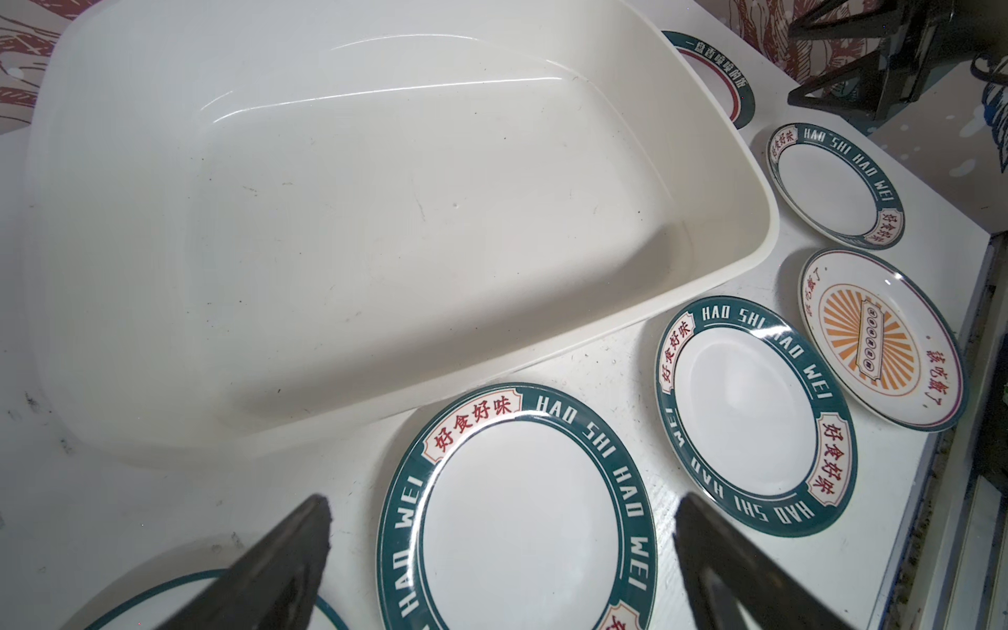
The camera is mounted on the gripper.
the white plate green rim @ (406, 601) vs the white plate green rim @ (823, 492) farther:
The white plate green rim @ (823, 492).
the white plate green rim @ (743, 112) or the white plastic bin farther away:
The white plate green rim.
